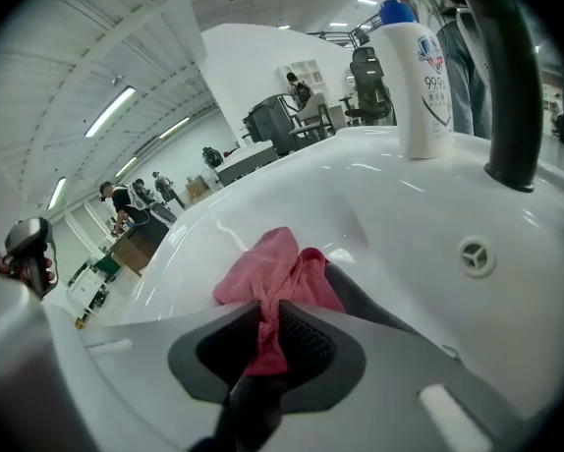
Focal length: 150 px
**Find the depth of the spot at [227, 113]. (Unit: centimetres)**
around 235.8 cm

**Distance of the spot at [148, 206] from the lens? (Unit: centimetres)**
around 164.2 cm

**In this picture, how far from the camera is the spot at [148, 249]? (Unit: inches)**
around 69.6 in

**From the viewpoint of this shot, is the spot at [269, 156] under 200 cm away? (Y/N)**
Y

